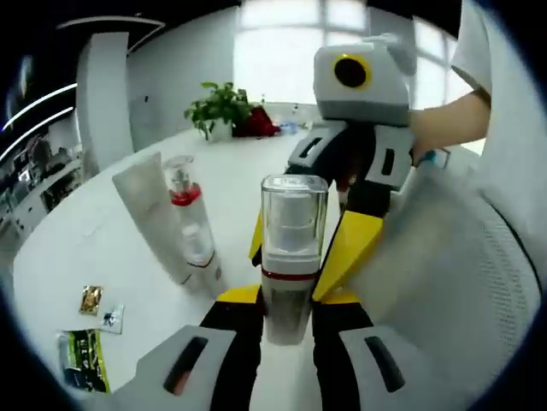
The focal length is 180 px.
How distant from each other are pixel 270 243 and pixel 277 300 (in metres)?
0.034

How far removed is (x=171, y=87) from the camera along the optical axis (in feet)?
6.807

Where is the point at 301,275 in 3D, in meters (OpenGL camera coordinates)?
(0.011, -0.032, -0.077)

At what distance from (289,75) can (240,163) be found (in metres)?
1.939

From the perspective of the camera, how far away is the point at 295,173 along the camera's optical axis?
121 millimetres

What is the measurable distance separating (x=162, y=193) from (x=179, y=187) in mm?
29

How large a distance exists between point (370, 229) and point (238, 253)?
0.249m

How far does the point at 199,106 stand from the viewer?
79.8 cm

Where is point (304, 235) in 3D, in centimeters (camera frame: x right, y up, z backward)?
(1.1, -1.3, -7.4)

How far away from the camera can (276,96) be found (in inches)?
80.51

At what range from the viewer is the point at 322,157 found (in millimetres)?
124

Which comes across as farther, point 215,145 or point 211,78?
point 211,78

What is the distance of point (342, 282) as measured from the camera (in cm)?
7.6

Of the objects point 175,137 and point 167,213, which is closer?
point 167,213

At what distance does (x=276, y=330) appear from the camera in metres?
0.096

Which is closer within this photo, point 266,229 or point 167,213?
point 266,229

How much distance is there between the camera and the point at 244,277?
9.79 inches

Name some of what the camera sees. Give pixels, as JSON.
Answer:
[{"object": "red band", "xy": [289, 276]}, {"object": "white worktop", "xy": [103, 248]}]
